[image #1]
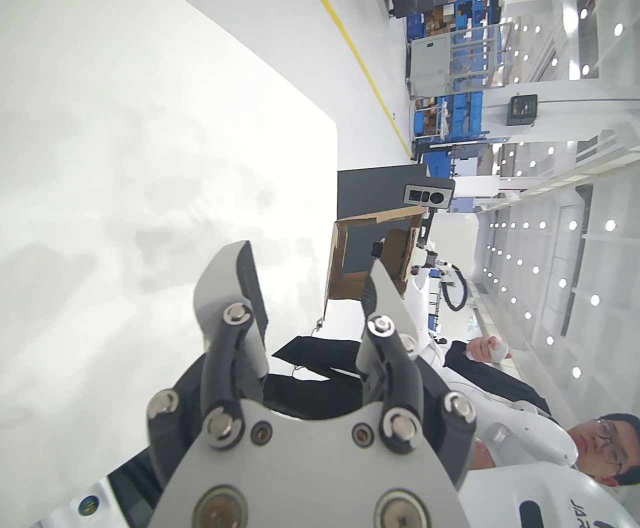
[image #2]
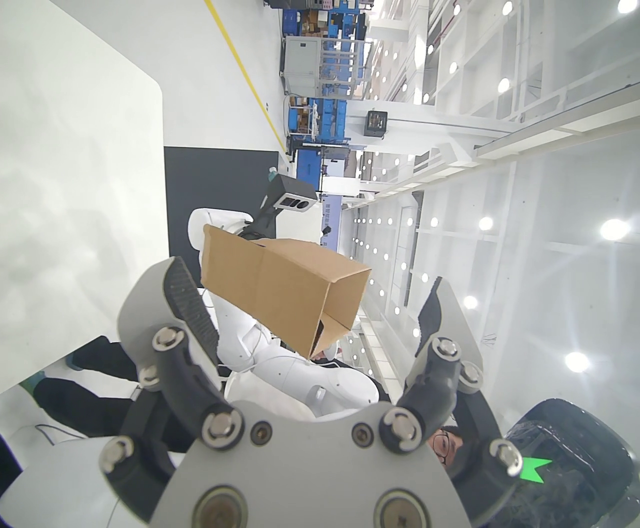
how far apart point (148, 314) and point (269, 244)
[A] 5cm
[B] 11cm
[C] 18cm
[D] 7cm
[C]
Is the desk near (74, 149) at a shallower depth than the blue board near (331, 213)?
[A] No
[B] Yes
[B]
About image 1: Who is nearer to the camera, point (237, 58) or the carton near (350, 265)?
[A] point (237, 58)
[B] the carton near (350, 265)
[A]
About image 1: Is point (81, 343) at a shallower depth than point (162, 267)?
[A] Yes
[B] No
[A]
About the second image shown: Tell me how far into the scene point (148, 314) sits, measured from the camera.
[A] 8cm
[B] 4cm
[A]
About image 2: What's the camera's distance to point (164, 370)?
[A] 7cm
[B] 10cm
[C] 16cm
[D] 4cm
[A]
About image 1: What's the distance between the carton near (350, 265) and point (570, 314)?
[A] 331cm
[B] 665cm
[B]
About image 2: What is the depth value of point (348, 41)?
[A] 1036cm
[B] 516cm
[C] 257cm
[B]
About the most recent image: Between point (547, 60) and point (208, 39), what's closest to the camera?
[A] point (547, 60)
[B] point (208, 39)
[B]
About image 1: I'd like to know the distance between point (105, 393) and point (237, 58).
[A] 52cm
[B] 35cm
[A]
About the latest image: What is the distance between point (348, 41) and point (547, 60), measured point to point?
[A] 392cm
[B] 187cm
[A]
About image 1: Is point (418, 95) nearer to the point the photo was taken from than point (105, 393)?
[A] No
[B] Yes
[A]
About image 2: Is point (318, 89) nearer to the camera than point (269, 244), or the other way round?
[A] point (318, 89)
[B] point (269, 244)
[B]
